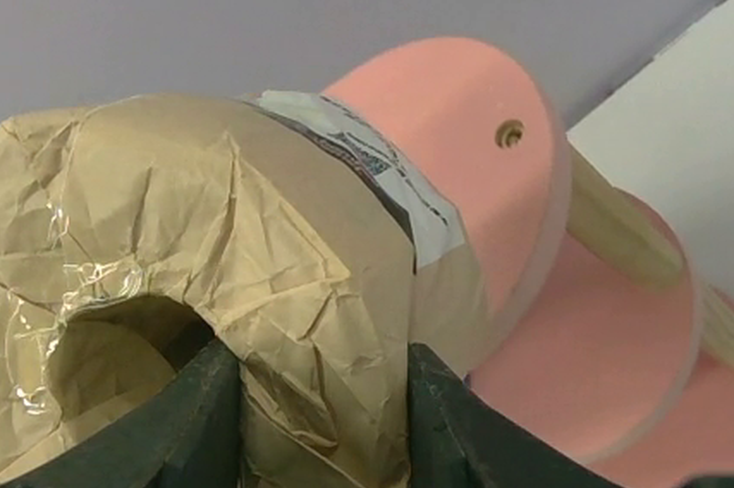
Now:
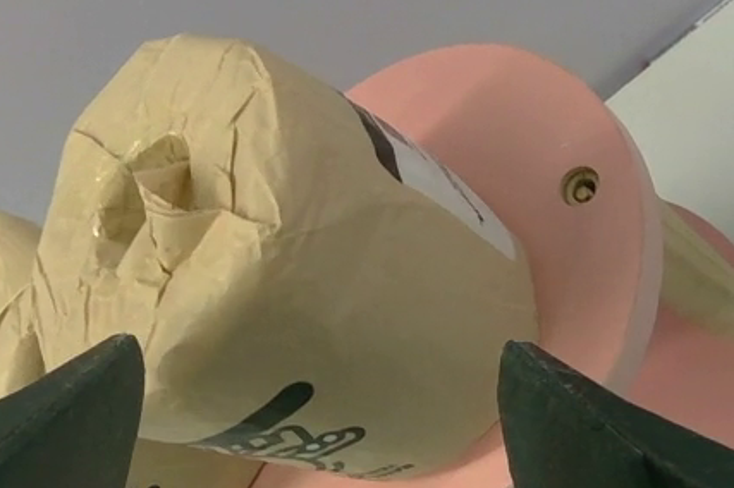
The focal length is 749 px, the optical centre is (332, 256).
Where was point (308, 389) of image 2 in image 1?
hidden
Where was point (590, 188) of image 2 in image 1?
[517, 136]
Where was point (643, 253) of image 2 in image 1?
[553, 178]
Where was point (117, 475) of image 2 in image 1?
on the gripper
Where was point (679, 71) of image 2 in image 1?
[639, 96]
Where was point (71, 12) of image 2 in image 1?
[110, 27]
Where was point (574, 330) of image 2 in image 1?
[502, 237]
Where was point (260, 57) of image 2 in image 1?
moved
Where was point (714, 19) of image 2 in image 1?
[669, 52]
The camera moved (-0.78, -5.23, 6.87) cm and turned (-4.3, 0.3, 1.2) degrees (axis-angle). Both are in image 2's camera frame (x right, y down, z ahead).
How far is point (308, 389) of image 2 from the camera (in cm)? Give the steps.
Same point in image 1: hidden, so can't triangulate
Depth ≈ 17.5 cm
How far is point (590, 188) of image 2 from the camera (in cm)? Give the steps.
Same point in image 1: (517, 136)
Lens distortion: small
Without the rotation = (517, 136) rotated by (4.3, -0.3, -1.2) degrees = (512, 74)
Parallax in y = 74 - 188 = -114 px
Pixels from centre = 74 - 256 = -182 px
Depth = (focal length * move down - pixels from centre * move ahead) / parallax = (749 * (-5.23) - (-182) * 6.87) / (-114) = (-3917.27 - (-1250.34)) / (-114) = -2666.93 / (-114) = 23.4 cm
